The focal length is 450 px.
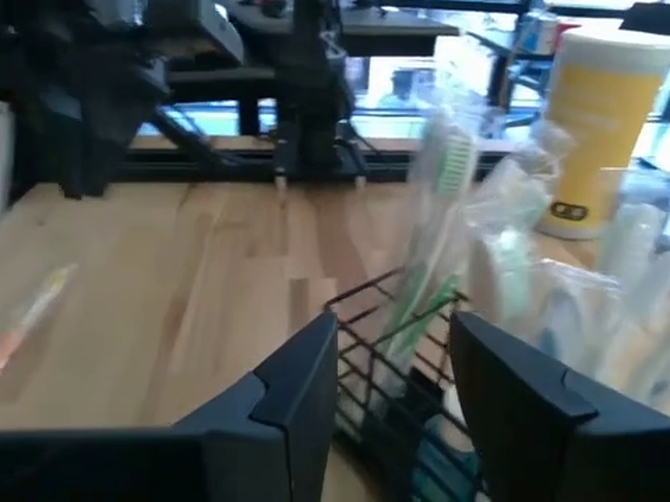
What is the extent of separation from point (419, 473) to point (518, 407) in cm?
19.3

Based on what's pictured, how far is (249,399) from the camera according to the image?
0.064 meters

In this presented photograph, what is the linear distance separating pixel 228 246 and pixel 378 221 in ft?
0.576

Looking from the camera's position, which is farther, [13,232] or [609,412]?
[13,232]

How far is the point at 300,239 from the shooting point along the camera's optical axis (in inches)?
19.41

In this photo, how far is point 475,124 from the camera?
212 millimetres

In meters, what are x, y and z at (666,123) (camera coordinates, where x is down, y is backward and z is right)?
(-0.924, -3.111, 2.396)

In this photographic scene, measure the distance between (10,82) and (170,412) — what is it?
0.217 metres

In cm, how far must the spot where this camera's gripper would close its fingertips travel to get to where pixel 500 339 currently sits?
2.8

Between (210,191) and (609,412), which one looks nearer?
(609,412)

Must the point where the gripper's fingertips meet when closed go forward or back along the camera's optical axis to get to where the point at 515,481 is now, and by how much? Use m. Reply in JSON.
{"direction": "back", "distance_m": 0.037}

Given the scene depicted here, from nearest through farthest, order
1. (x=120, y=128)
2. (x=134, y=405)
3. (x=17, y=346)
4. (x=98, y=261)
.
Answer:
(x=120, y=128), (x=134, y=405), (x=17, y=346), (x=98, y=261)

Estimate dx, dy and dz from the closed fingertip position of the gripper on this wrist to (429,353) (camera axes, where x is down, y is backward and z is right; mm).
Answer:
(63, -245, 59)

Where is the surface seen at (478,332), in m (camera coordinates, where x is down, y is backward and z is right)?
(0.016, -0.089, 0.029)

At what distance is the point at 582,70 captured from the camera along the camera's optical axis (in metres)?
0.420

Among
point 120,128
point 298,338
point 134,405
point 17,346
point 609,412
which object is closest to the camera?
point 609,412

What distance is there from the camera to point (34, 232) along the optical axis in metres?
0.484

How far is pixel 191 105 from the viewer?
36.55 inches

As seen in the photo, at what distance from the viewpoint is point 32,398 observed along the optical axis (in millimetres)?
309

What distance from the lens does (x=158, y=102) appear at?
10.76 inches

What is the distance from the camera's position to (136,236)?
0.484 metres

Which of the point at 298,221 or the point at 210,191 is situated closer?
the point at 298,221

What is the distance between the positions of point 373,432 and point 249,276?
0.703 ft

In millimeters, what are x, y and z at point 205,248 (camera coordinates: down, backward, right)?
(-2, -468, -132)

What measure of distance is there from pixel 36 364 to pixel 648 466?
1.266ft

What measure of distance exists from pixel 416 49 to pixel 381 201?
0.563m

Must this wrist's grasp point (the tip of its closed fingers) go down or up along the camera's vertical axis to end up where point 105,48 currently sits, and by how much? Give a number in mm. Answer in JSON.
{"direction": "up", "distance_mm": 125}
